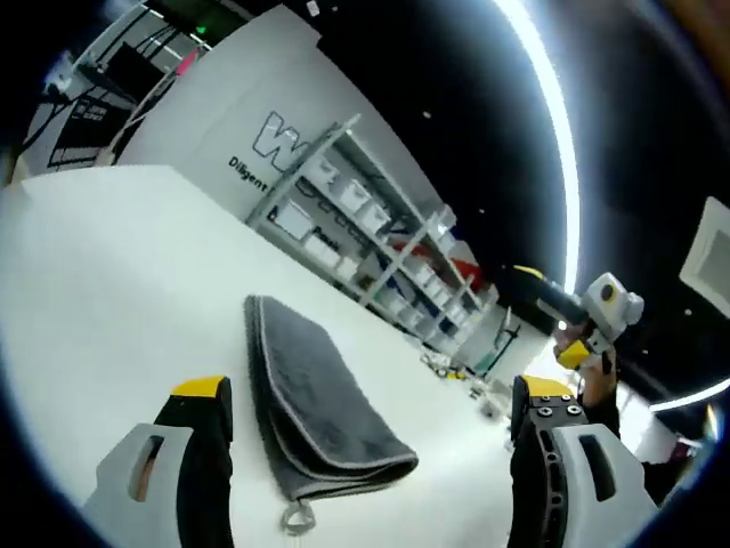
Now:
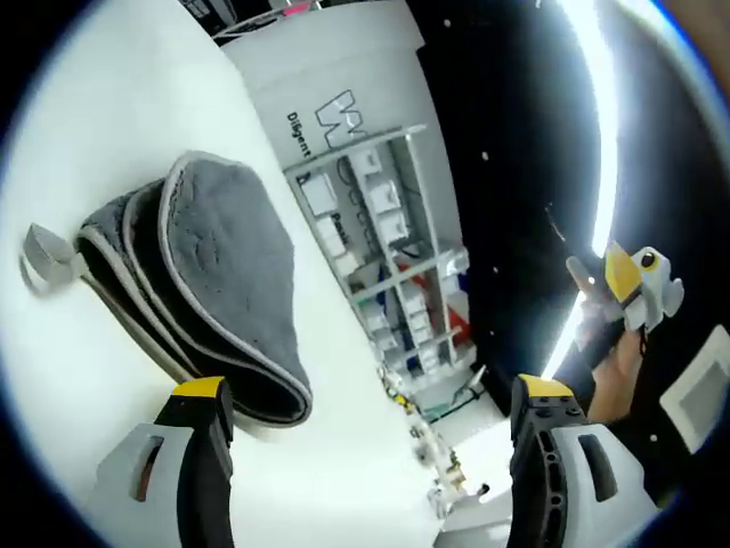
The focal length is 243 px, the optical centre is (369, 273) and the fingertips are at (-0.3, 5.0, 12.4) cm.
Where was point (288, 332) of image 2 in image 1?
[379, 423]
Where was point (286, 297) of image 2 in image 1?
[357, 390]
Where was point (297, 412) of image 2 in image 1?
[410, 465]
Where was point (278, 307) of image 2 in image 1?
[363, 407]
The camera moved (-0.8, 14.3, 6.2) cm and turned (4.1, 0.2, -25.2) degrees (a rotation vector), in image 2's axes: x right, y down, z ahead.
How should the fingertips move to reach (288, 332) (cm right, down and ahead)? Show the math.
Match in image 1: (379, 423)
Lens distortion: too large to triangulate
Depth: about 19.5 cm
Right of the camera: about -7.0 cm
Down from the camera: about 5.1 cm
From the fingertips = (right, down, depth) - fingertips = (-7.0, 5.1, 19.5) - (-0.3, 5.0, 12.4) = (-6.7, 0.1, 7.1) cm
Would the fingertips close on that exact spot? no
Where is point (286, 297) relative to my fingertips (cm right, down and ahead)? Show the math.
Match in image 1: (357, 390)
Lens distortion: too large to triangulate
Depth: about 25.3 cm
Right of the camera: about -9.0 cm
Down from the camera: about 2.6 cm
From the fingertips = (right, down, depth) - fingertips = (-9.0, 2.6, 25.3) - (-0.3, 5.0, 12.4) = (-8.7, -2.4, 12.9) cm
Would the fingertips close on that exact spot? no
